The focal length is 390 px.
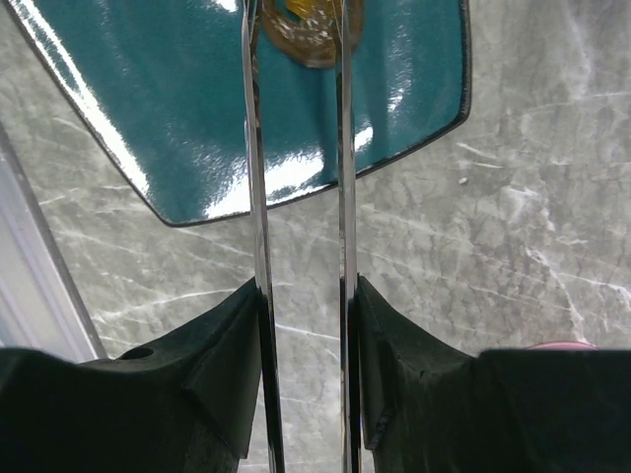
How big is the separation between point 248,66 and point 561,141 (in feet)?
0.56

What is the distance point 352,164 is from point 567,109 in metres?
0.12

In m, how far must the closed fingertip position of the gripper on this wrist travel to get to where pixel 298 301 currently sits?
0.12

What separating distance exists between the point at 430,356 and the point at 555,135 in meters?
0.19

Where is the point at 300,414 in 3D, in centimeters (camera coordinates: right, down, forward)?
(-1.9, 15.3, 32.8)

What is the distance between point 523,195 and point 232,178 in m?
0.17

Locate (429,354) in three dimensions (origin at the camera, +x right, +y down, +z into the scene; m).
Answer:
(0.021, 0.023, 0.075)

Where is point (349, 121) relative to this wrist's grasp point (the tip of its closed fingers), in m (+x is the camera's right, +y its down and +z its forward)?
(0.018, -0.073, 0.039)

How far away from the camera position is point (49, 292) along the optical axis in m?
0.27

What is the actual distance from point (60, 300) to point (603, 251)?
36.6cm

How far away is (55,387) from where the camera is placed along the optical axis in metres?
0.04

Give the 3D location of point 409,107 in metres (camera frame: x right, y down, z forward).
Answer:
(0.041, -0.060, 0.184)

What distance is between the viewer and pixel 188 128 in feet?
0.64

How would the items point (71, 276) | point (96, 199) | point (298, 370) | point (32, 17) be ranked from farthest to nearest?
1. point (298, 370)
2. point (71, 276)
3. point (96, 199)
4. point (32, 17)

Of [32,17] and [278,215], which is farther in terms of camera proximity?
[278,215]

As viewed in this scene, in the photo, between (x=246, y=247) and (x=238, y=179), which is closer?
(x=238, y=179)

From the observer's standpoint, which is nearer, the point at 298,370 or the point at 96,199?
the point at 96,199

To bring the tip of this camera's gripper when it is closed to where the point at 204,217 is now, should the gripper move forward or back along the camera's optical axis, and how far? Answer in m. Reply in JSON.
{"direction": "forward", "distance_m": 0.062}

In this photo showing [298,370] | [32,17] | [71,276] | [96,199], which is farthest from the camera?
[298,370]

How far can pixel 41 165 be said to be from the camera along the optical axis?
22.2 centimetres

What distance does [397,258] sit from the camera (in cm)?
25.0

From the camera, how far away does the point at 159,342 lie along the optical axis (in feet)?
0.28

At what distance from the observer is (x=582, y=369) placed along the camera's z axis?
0.03 metres

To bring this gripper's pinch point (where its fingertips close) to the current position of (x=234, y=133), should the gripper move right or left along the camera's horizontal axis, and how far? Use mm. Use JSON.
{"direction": "left", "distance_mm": 40}

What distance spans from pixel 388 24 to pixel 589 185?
15.1cm

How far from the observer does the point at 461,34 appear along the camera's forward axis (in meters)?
0.17

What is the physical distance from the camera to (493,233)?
0.786 feet
